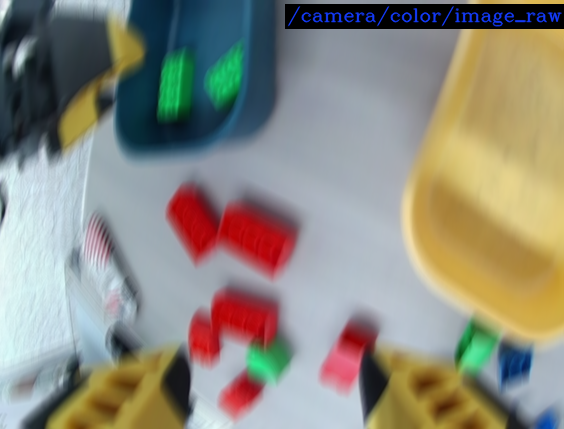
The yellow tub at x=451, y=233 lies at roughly 0.19 metres from the camera.
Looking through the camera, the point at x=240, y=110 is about 0.18 metres away.
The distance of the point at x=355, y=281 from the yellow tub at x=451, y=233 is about 0.09 metres.
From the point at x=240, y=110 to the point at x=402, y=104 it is 0.12 metres.
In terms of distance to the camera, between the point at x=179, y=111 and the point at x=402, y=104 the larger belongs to the point at x=179, y=111.
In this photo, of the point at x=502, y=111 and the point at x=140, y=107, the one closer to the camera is the point at x=502, y=111.
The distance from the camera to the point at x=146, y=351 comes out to 0.40 metres.
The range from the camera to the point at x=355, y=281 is 0.23 metres.
